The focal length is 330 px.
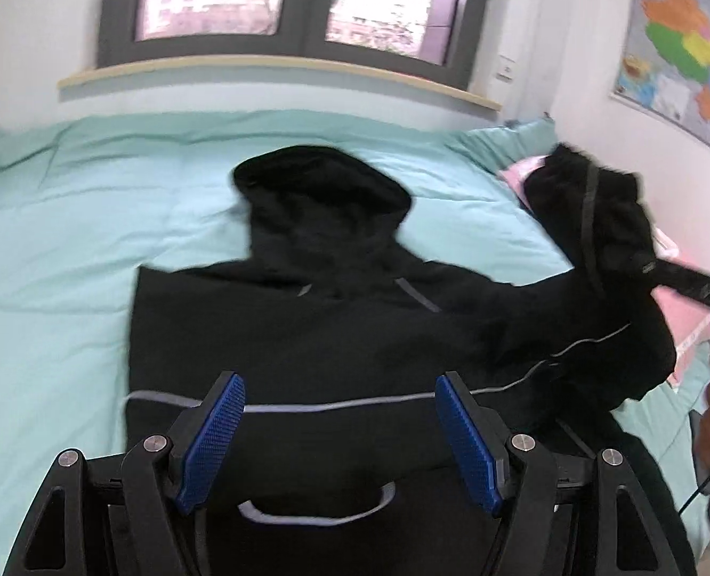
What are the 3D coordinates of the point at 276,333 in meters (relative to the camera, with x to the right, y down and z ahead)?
(-0.068, 0.040, 0.279)

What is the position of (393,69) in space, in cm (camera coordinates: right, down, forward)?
(12.6, -68.9, 86.7)

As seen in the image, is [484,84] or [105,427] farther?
[484,84]

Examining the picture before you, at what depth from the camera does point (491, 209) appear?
70.4 cm

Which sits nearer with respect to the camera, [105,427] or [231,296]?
[105,427]

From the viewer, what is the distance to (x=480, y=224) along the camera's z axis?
2.076ft

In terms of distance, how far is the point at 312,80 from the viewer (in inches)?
29.04

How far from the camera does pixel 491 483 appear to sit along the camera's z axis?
0.202ft

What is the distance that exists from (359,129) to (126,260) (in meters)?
0.67

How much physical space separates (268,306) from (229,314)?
39 millimetres

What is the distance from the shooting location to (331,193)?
1.615 feet

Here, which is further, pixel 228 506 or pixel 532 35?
pixel 532 35

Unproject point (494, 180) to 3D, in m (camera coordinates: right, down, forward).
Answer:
(0.386, -0.295, 0.818)

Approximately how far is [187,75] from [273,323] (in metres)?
0.73

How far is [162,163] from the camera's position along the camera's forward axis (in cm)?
53.3

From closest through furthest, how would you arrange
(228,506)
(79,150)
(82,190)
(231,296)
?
(228,506) < (231,296) < (82,190) < (79,150)

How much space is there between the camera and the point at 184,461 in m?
0.06

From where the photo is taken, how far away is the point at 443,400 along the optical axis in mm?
103

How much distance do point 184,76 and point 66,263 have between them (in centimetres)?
58.1

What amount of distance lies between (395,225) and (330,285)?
0.559 ft

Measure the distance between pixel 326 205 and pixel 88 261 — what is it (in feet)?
1.16

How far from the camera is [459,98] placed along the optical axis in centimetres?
88.9

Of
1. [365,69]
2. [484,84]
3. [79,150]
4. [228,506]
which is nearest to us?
[228,506]
